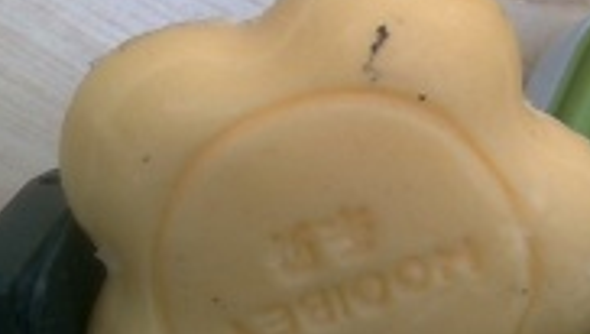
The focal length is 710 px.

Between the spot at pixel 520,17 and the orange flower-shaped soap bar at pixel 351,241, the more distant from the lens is the spot at pixel 520,17.
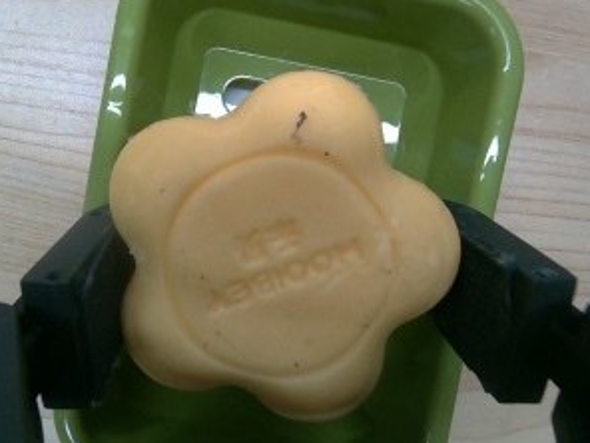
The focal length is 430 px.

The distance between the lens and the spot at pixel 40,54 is 12.0 cm.
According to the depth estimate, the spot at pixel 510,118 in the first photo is 6.5 cm from the camera.
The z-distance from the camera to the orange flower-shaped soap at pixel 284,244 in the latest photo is 6.8 cm.
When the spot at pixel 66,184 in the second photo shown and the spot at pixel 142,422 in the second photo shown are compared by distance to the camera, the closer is the spot at pixel 142,422 in the second photo shown.
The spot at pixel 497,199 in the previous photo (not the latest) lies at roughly 6.4 cm from the camera.
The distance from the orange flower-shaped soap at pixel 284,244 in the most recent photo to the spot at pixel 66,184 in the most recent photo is 8.8 cm.
